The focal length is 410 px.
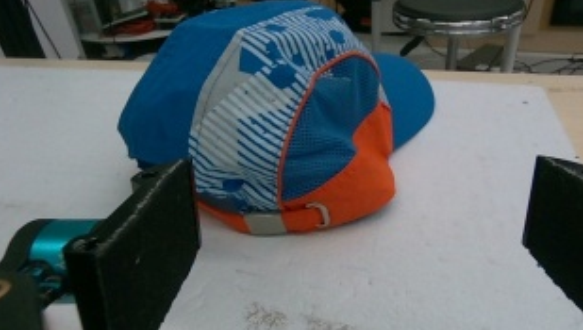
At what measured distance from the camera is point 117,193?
0.28 metres

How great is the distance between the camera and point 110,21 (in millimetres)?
2809

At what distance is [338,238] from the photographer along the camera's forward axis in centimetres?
21.7

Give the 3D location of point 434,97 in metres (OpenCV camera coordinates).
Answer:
(0.127, -0.060, 0.354)

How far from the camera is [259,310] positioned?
184mm

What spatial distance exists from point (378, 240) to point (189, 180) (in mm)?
139

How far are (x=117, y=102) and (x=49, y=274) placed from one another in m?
0.37

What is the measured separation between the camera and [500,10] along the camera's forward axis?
89.7cm

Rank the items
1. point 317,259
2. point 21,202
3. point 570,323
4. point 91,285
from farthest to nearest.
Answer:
point 21,202 > point 317,259 > point 570,323 > point 91,285

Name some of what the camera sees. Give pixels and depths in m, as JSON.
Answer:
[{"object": "cap", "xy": [287, 115], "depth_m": 0.193}]

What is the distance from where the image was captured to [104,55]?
110.88 inches

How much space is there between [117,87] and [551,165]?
0.43 metres

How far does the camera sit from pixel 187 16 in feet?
9.47

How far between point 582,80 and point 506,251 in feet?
1.03

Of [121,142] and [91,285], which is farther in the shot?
[121,142]

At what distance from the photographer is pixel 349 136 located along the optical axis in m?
0.23

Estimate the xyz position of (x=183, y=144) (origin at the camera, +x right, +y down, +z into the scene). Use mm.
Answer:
(-52, -10, 204)

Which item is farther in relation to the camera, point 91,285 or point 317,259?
point 317,259
